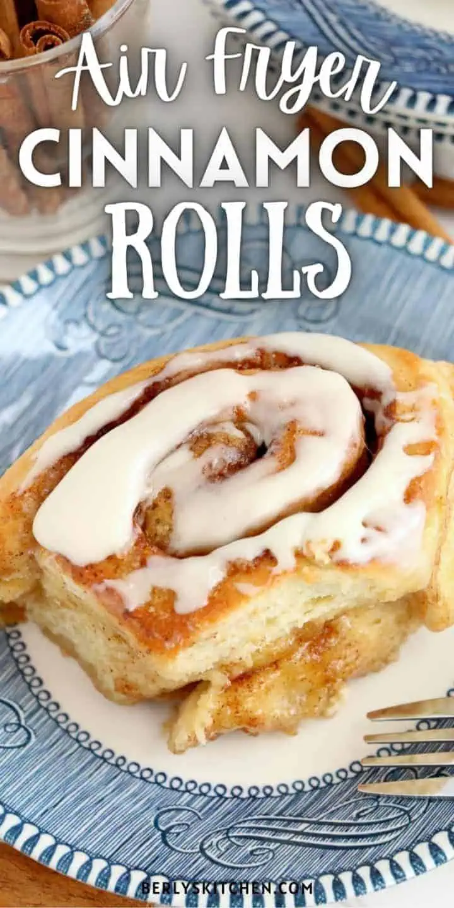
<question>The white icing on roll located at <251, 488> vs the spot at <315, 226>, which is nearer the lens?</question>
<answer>The white icing on roll located at <251, 488> is nearer the lens.</answer>
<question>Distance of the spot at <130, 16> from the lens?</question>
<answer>41.9 cm, roughly.</answer>
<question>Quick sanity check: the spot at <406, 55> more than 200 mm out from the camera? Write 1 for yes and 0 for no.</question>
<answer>1</answer>
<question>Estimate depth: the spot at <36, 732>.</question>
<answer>Close to 35.1 cm.</answer>
